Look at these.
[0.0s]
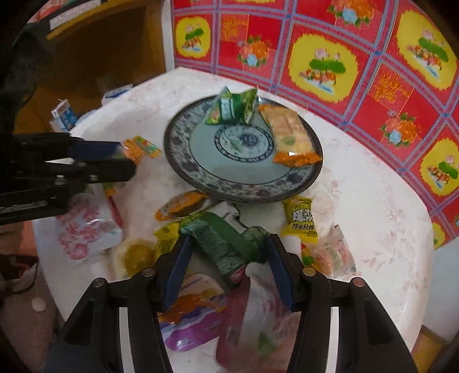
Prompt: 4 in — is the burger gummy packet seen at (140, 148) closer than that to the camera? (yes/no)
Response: no

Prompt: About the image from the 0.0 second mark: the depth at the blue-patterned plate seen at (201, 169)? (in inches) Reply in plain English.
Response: The camera is separated from the blue-patterned plate seen at (201, 169) by 6.5 in.

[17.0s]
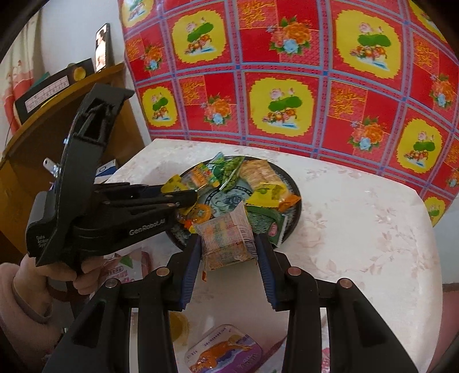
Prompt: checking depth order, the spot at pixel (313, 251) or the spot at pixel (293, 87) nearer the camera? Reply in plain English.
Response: When the spot at pixel (313, 251) and the spot at pixel (293, 87) are compared by distance to the camera, the closer is the spot at pixel (313, 251).

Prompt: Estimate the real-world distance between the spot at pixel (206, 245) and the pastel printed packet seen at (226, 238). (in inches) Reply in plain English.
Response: As the crow flies, the spot at pixel (206, 245) to the pastel printed packet seen at (226, 238) is 0.6 in.

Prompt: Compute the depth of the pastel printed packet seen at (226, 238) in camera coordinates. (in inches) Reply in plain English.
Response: The pastel printed packet seen at (226, 238) appears at a camera distance of 4.7 in.

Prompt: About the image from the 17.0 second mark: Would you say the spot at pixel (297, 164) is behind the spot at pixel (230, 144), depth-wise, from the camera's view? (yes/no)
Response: no

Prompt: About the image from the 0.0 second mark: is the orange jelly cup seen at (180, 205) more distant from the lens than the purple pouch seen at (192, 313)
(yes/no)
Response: yes

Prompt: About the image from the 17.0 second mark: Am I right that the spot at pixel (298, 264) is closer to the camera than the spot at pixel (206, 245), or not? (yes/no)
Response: no

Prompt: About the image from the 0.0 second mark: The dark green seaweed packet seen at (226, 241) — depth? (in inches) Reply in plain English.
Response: From where the picture was taken, the dark green seaweed packet seen at (226, 241) is about 4.4 in away.

